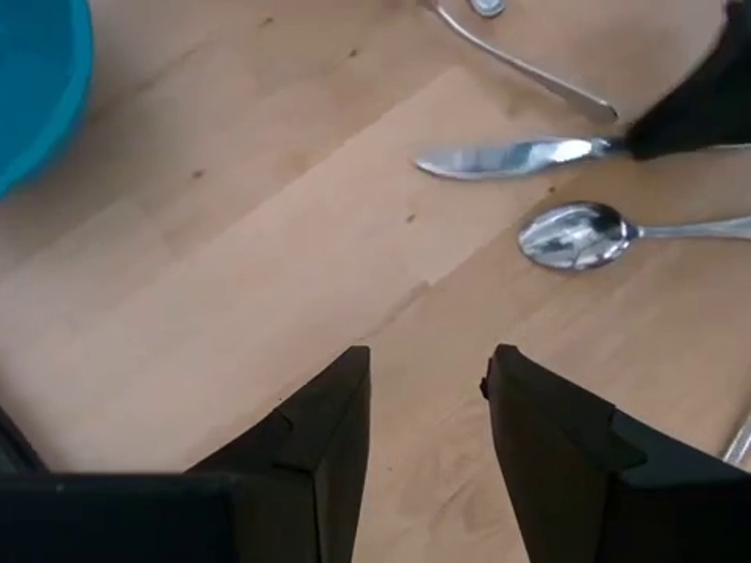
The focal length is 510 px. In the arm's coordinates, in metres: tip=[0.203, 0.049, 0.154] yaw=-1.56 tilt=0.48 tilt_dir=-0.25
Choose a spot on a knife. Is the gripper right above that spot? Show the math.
Knife: at (509, 157)
Spot straight below the gripper: (363, 357)
Offset right in the image ~ 0.083 m
Offset up in the image ~ 0.115 m
Image right, in the arm's axes = (cos(yaw), sin(yaw)) = (cos(-1.56), sin(-1.56)) = (0.011, -1.000)
Image up, in the arm's axes = (-sin(yaw), cos(yaw)) = (1.000, 0.011)
Move = offset right * image right + offset up * image up = 0.083 * (0.011, -1.000) + 0.115 * (1.000, 0.011) = (0.116, -0.082) m
Goal = tip + move = (0.203, 0.049) + (0.116, -0.082) = (0.319, -0.033) m
Length of the move = sqrt(0.116**2 + (-0.082)**2) = 0.142 m
Lined up (within 0.02 m)? 0.142 >= 0.02, so no
